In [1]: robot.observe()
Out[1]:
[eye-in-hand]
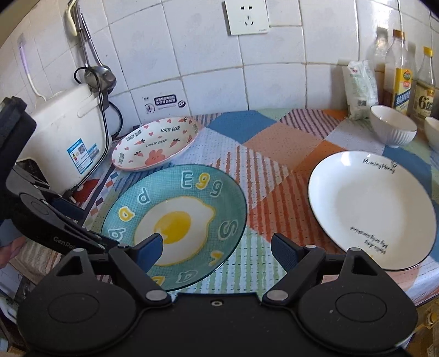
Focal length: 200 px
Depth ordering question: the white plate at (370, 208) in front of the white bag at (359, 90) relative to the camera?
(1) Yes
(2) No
1
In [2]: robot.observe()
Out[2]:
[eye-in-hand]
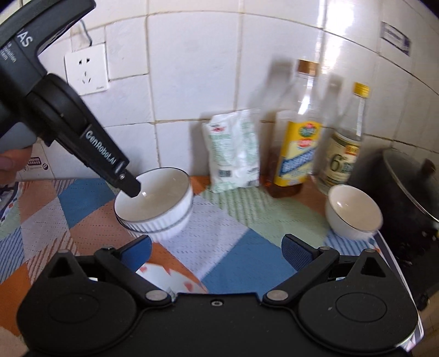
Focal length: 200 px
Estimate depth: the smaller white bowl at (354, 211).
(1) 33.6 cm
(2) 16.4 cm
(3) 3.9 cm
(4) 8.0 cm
1
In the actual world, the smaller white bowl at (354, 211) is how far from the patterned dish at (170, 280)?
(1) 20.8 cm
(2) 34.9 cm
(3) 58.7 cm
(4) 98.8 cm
2
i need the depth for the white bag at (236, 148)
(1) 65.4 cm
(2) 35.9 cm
2
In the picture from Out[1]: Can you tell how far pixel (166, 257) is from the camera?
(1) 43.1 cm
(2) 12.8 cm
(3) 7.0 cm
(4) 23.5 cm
4
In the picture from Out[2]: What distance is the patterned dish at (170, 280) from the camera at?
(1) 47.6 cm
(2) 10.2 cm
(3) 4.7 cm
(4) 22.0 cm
4
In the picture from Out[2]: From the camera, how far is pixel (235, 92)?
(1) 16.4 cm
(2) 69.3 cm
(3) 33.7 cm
3
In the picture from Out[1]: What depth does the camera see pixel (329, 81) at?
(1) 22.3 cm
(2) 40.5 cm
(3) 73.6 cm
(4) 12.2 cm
2
